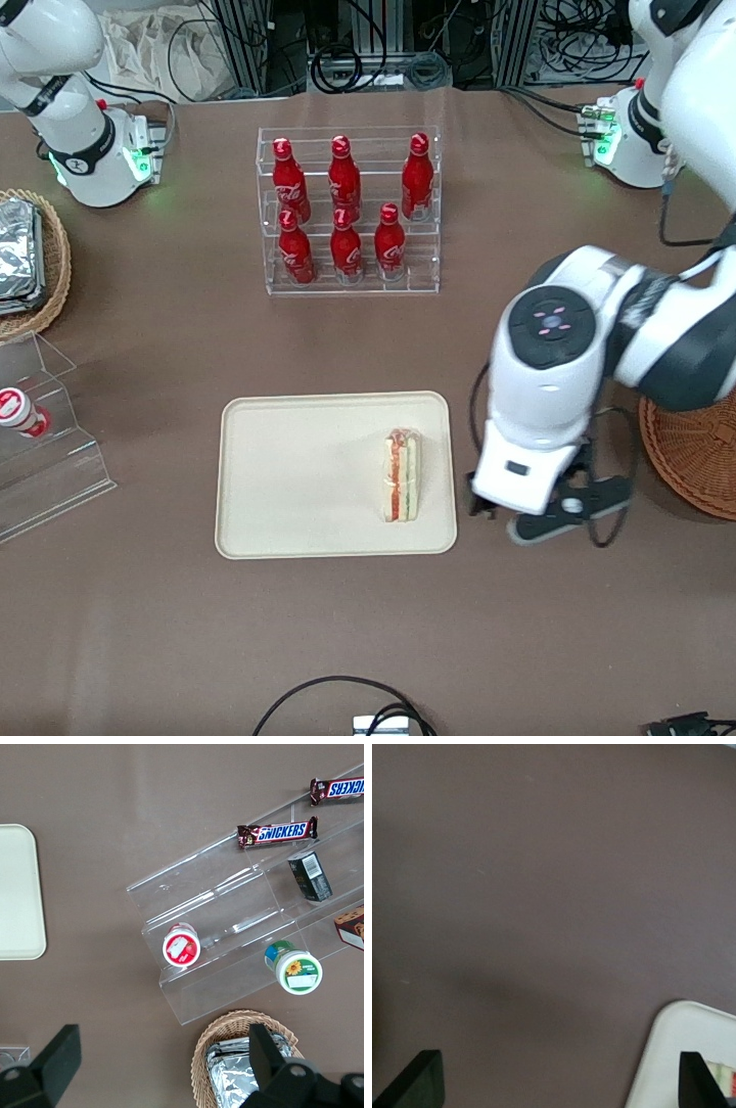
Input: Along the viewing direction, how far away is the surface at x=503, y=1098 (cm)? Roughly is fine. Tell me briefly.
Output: About 42 centimeters from the camera.
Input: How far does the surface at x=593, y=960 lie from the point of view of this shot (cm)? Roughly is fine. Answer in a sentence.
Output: It's roughly 42 centimeters from the lens.
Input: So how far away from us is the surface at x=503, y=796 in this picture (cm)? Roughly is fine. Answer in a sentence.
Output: The depth is 44 centimeters.
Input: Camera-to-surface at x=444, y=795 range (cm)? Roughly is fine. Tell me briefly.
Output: 45 centimeters, roughly.
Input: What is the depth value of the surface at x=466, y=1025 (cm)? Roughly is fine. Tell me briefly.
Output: About 43 centimeters.
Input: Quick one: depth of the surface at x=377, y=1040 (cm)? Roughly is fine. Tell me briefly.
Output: Roughly 44 centimeters from the viewpoint.
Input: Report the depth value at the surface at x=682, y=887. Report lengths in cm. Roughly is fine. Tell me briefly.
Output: 41 centimeters from the camera.
